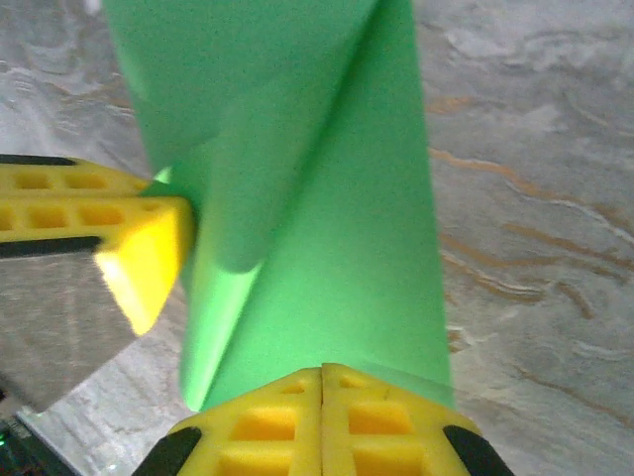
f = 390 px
> Estimate depth: the paper at <347, 258>.
The depth is 3.9 inches.
> Which one's further back, point <94, 168> or point <211, 445>?
Farther: point <94, 168>
> Compared with point <138, 187>, is point <381, 62> closer to the camera? (Y/N)
Y
> What's the extra depth of point <239, 272> beyond point <585, 262>?
Something like 1.8 inches.
> What's the spatial distance between point <381, 62> and the paper at <347, 258>?
That's roughly 1.8 inches.
> Quick one: depth of point <280, 236>?
About 4.2 inches from the camera.
> Compute the norm of the vector from point <280, 236> to point <239, 272>.
The distance is about 0.7 inches.
